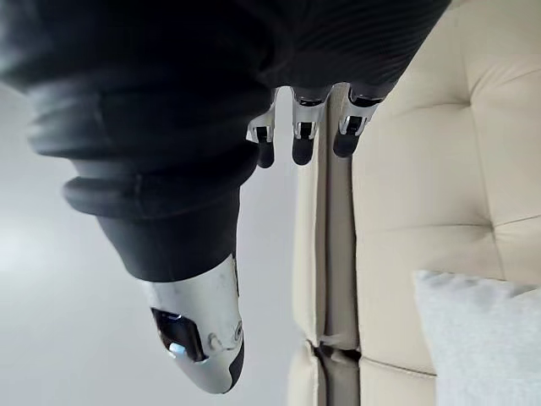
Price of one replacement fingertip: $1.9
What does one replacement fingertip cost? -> One replacement fingertip costs $1.9.
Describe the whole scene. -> A robotic hand with a black covering and silver, black-tipped fingers reaches in from the top of the view. Beside it is a cream tufted piece of upholstery, with a pale grey-white fabric item at the lower right. A plain, pale surface fills the left side.
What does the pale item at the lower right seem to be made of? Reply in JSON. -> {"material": "fabric"}
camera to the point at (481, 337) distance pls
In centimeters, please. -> 28.5 centimetres.
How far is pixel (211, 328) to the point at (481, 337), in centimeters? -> 35.1 centimetres.
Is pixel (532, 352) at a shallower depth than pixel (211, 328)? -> No.
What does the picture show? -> It shows a black and silver robotic hand next to cream tufted upholstery that looks like a sofa.
